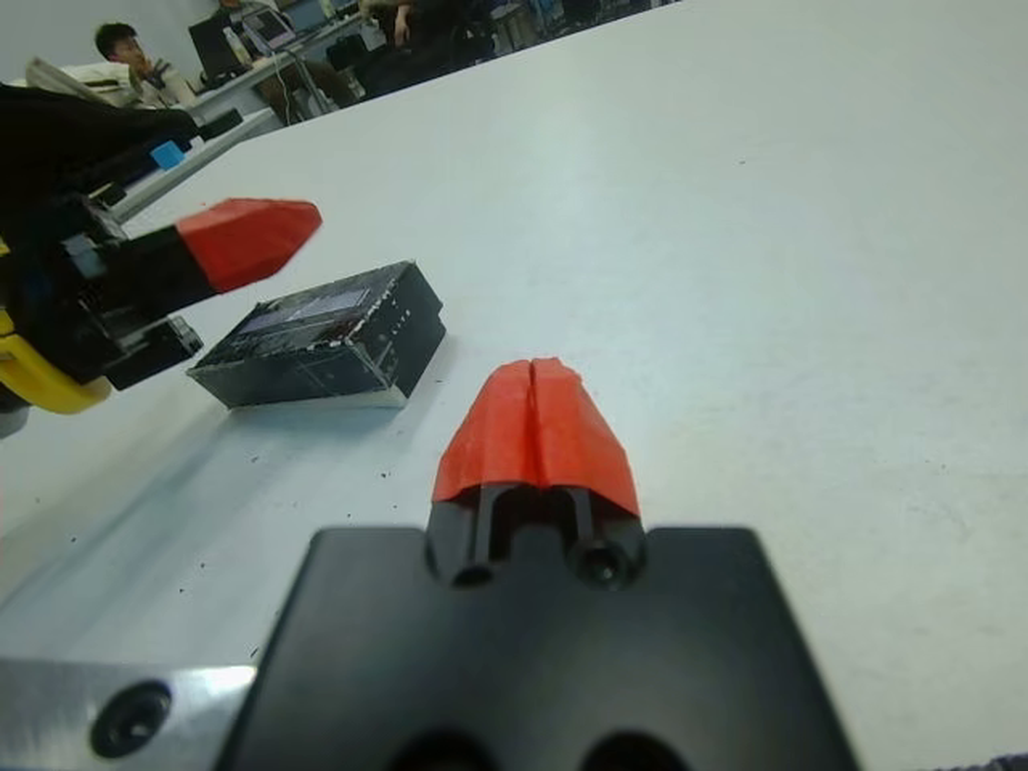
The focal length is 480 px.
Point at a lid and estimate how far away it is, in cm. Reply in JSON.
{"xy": [330, 336], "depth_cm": 18.6}
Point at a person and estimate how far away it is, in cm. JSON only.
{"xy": [121, 48], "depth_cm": 174.2}
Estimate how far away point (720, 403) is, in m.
0.15
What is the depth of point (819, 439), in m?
0.14
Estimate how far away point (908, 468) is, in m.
0.12
